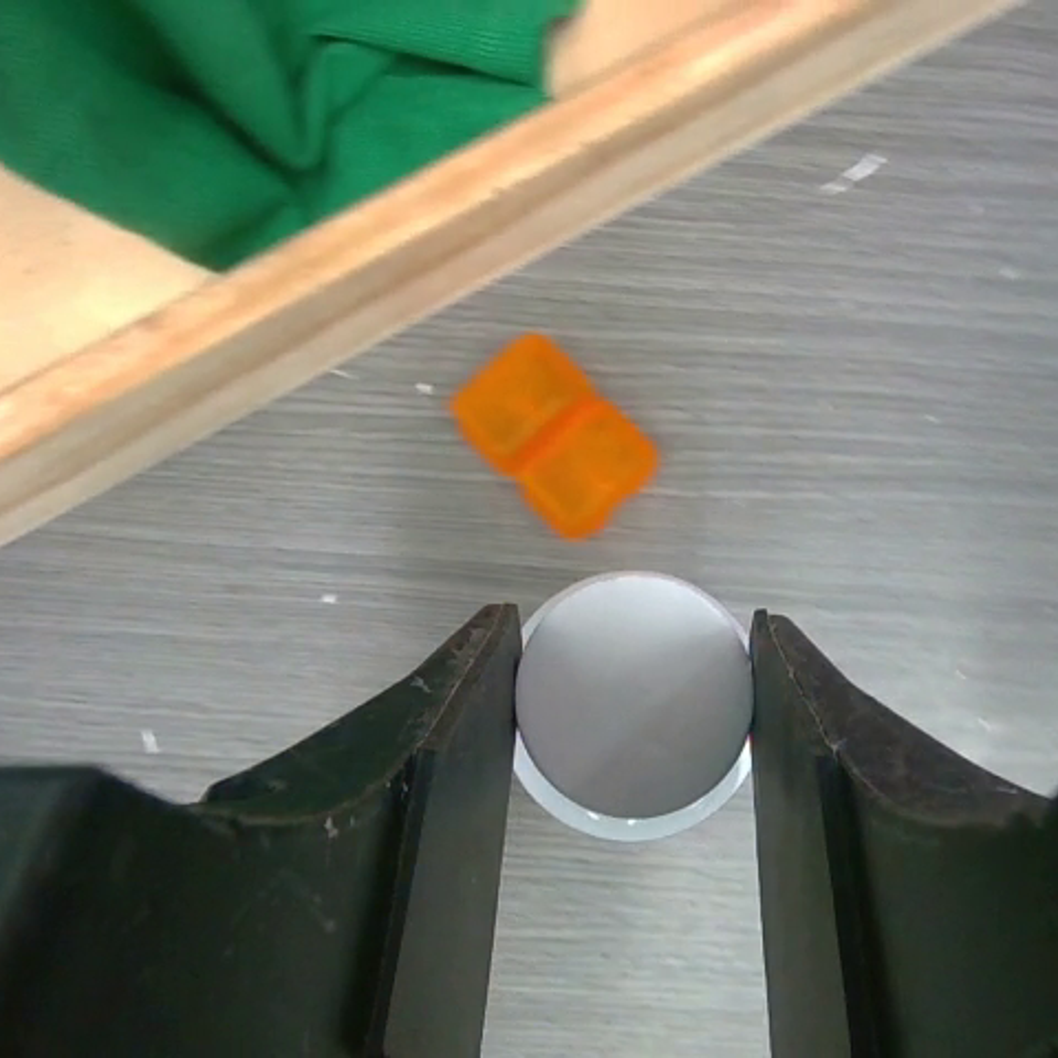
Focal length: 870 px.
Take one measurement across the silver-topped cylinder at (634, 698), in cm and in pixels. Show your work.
Physical size ≈ 4.7 cm
Edge pixels: (630, 841), (638, 572)
Apparent size = √((638 − 630)² + (841 − 572)²) = 269 px
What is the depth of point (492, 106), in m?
0.260
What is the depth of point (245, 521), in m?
0.271
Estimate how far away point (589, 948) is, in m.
0.260
